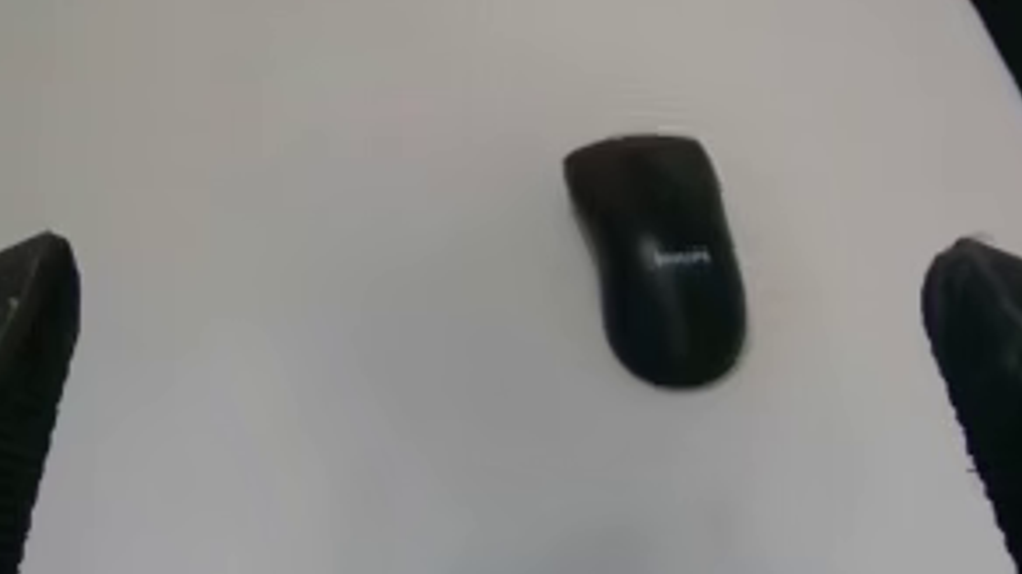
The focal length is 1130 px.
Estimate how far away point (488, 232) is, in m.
0.47
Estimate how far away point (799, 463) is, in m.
0.41
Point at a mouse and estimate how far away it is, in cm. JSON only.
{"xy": [638, 176], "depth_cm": 44.5}
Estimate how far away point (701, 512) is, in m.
0.40
